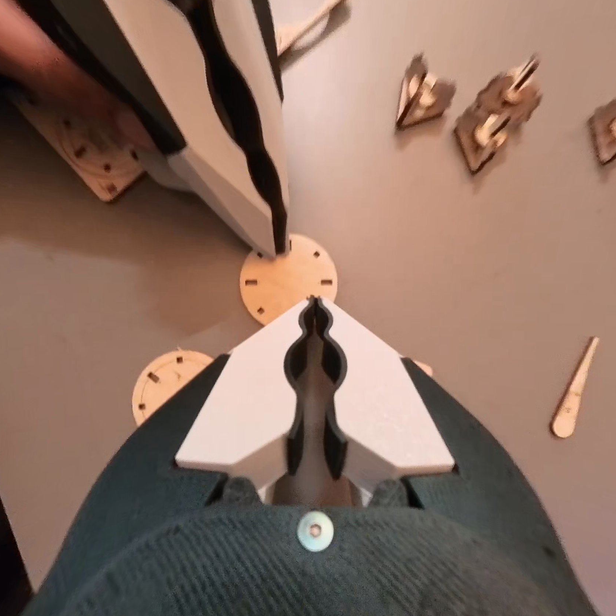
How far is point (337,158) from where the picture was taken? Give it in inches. Approximately 7 in.
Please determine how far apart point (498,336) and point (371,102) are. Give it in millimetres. Approximately 152 mm.
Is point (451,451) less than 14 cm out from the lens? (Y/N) Y.
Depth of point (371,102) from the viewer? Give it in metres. Approximately 0.18 m.
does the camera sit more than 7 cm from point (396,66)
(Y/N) Y.
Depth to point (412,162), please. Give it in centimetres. Approximately 17 cm.
